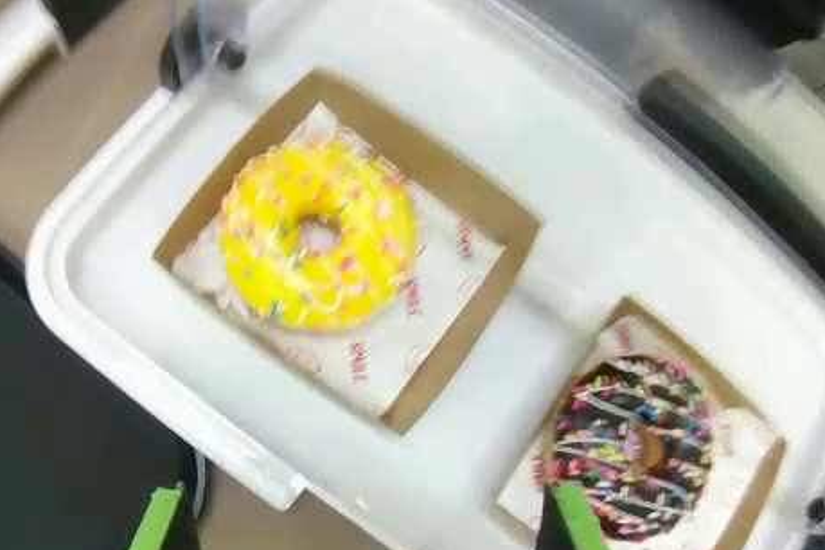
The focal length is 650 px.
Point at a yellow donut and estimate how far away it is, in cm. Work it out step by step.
Pixel: (338, 186)
Edge pixels: (218, 234), (416, 234)
Apparent size = 416 - 218 = 198 px
Actual size: about 9.2 cm
Depth = focal length * actual size / apparent size = 650 * 9.2 / 198 = 30.2 cm
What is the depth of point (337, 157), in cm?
30.2
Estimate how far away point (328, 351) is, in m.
0.31
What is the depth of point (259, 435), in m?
0.30
